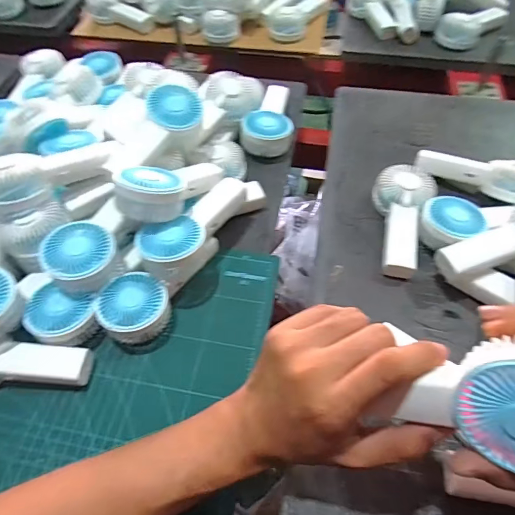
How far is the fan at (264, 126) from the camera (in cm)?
53.9
